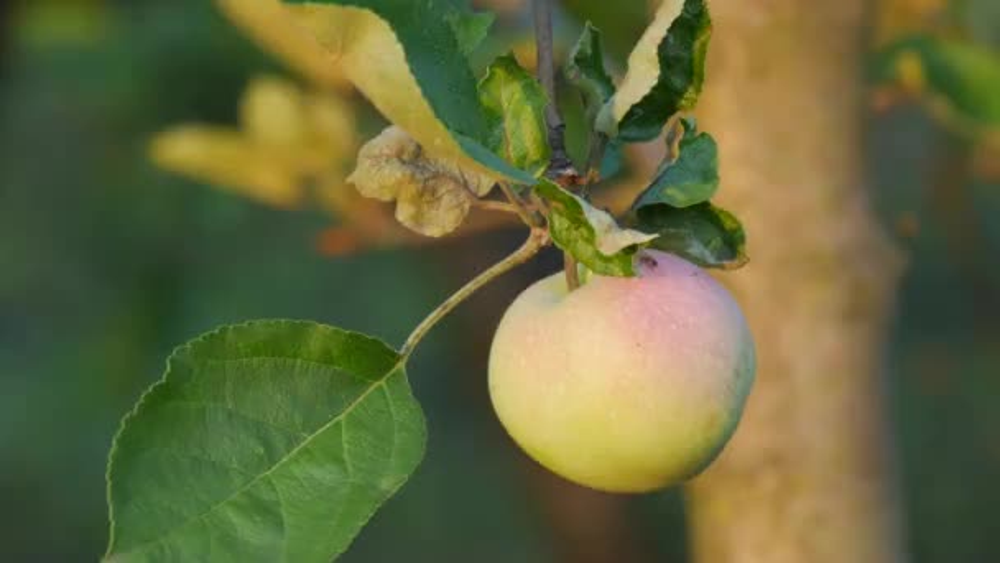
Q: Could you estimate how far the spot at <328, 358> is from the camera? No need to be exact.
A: Roughly 61 centimeters.
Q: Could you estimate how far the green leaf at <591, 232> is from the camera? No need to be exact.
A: Roughly 57 centimeters.
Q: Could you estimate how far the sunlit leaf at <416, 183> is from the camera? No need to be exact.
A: Roughly 59 centimeters.
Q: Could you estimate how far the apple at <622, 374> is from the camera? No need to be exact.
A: Roughly 58 centimeters.
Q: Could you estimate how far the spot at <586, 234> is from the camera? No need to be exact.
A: Roughly 57 centimeters.
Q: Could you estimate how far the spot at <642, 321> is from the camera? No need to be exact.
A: Roughly 59 centimeters.
